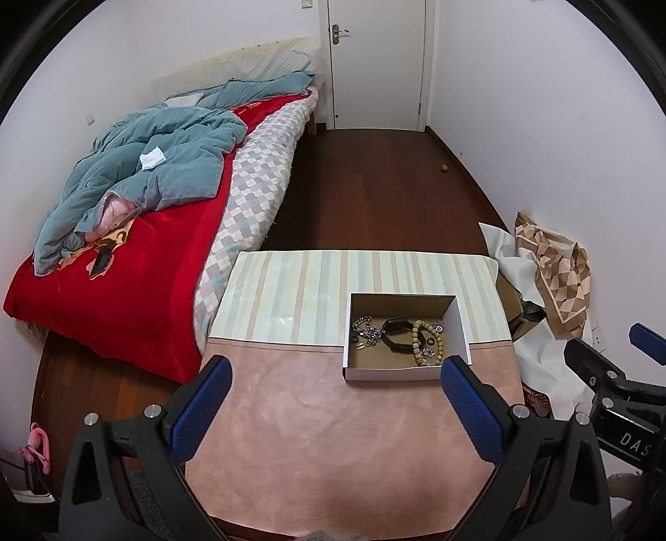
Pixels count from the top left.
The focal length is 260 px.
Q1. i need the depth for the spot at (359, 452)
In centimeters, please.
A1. Roughly 31.2 cm.

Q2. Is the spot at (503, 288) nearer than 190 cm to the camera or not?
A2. yep

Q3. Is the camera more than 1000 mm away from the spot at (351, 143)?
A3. yep

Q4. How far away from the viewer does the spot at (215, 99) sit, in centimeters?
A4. 143.6 cm from the camera.

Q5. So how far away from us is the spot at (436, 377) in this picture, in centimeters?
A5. It's about 35.8 cm away.

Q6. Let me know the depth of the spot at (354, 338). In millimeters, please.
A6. The spot at (354, 338) sits about 422 mm away.

